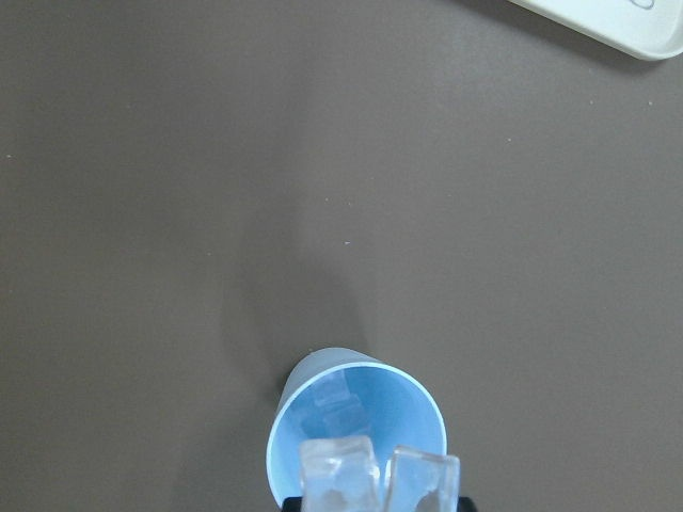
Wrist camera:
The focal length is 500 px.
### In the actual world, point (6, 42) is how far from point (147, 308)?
Roughly 156 mm

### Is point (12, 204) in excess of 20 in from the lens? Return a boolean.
False

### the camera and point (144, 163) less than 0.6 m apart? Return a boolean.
True

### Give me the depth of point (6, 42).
Roughly 255 mm

